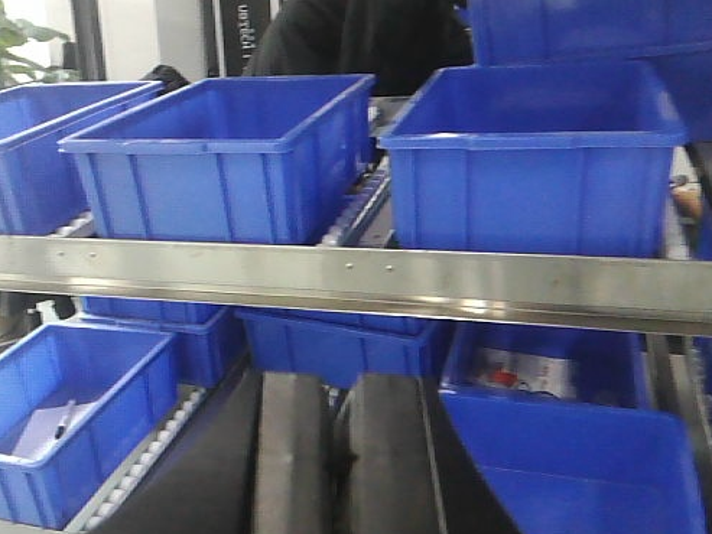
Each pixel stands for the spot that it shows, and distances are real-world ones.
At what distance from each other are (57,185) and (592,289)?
0.842 metres

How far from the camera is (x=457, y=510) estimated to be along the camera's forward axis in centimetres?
8.3

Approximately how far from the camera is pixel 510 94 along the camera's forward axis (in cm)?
126.8

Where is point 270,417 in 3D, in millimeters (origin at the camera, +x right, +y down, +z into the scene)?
(-12, 21, 101)

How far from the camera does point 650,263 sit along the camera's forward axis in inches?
33.05

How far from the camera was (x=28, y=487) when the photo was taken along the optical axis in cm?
118.8

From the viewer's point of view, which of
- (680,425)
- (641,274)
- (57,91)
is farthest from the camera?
(57,91)

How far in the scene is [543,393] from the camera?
4.917 feet

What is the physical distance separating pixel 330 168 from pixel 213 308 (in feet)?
1.883

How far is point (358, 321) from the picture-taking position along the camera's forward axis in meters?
1.457

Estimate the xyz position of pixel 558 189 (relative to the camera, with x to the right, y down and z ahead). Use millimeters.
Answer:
(239, -91, 862)

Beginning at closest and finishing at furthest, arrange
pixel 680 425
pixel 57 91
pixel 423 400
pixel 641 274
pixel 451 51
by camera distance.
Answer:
pixel 423 400
pixel 641 274
pixel 680 425
pixel 57 91
pixel 451 51

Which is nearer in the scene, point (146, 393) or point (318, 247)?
point (318, 247)

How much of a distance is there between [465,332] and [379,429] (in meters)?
1.396

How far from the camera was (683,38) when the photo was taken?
1182 mm

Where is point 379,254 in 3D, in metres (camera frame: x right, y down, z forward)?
(0.030, -0.016, 0.934)

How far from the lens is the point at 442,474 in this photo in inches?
3.53

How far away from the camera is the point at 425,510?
0.273ft

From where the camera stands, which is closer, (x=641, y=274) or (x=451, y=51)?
(x=641, y=274)

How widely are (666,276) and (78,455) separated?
1002mm

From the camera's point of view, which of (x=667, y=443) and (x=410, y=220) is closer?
(x=410, y=220)

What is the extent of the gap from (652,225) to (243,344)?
1012mm

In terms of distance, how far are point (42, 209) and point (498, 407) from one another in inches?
32.86
